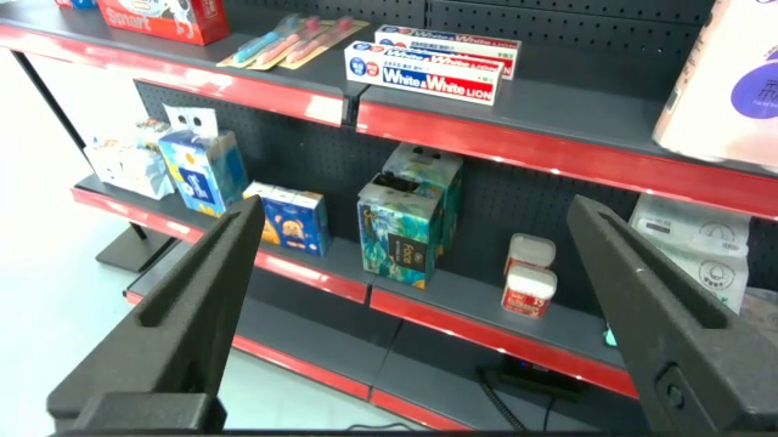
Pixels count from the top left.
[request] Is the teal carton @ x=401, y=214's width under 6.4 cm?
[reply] No.
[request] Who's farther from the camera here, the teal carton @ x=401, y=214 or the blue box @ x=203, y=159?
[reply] The blue box.
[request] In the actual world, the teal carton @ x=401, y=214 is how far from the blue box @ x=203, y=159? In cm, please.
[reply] 41.1 cm.
